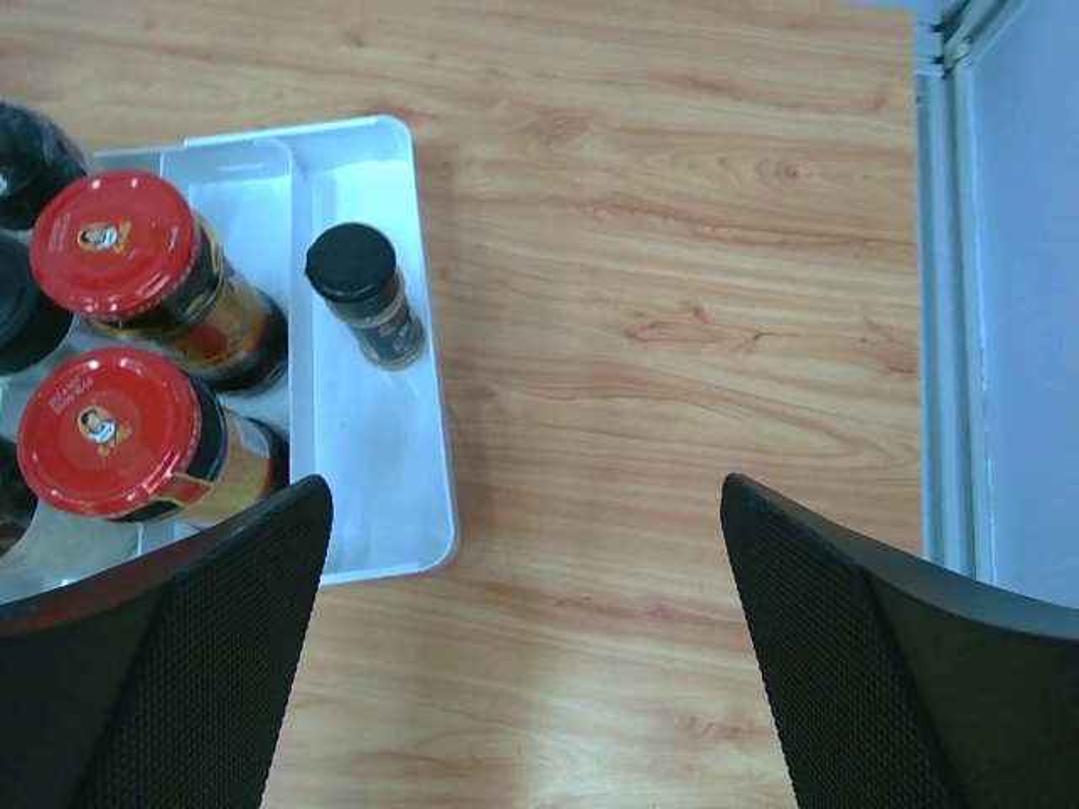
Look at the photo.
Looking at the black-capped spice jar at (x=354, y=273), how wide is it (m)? approximately 0.038 m
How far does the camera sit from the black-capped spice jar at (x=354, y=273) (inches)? approximately 11.7 in
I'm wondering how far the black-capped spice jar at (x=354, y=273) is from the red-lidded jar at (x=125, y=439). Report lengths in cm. approximately 11.5 cm
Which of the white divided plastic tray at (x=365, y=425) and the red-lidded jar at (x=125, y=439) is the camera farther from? the white divided plastic tray
